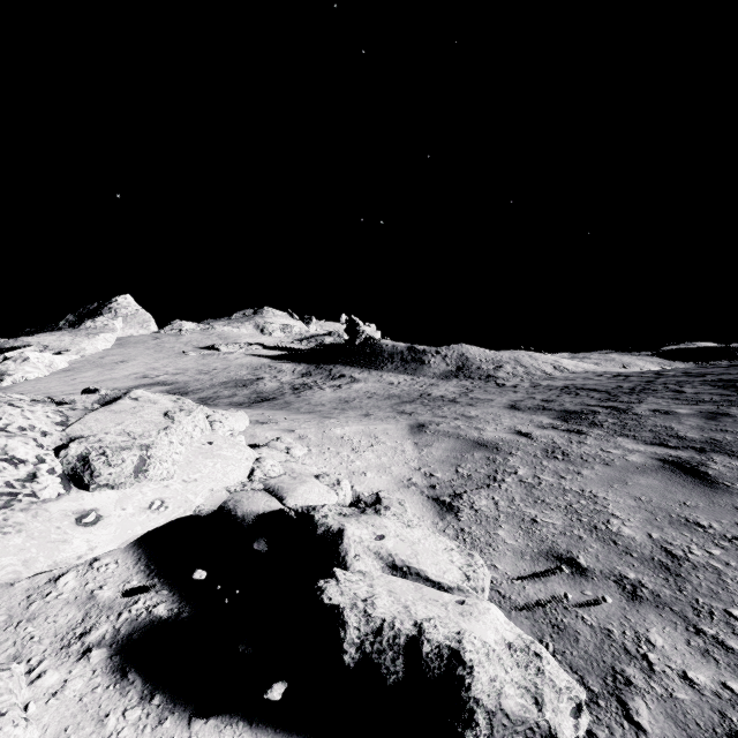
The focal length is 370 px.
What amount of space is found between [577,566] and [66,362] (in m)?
34.8

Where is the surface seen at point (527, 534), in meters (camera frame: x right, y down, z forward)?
(1.44, 1.50, 3.35)

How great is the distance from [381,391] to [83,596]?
16.1 m

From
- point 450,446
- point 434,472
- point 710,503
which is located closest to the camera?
point 710,503

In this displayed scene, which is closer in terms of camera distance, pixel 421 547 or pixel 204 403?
pixel 421 547

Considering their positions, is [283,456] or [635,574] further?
[283,456]

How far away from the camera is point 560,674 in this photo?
180 centimetres

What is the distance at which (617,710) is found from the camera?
178cm

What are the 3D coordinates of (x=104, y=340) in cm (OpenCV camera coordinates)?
(-2459, -262, 3428)

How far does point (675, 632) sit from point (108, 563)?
3.50 m

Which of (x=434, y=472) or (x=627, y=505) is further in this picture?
(x=434, y=472)

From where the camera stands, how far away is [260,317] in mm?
56406

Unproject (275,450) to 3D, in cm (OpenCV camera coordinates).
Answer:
(-100, 86, 392)

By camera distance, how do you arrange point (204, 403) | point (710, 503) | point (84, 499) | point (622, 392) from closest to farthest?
point (84, 499)
point (710, 503)
point (622, 392)
point (204, 403)

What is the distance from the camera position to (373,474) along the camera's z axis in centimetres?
461

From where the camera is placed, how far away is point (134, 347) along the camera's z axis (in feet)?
114

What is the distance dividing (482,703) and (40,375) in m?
30.1

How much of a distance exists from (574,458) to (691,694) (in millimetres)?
3563

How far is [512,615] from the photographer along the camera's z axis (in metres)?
2.42

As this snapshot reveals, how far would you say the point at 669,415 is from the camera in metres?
7.51

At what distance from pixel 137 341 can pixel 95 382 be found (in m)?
18.0

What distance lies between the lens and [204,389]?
850 inches

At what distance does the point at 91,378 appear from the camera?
23391mm
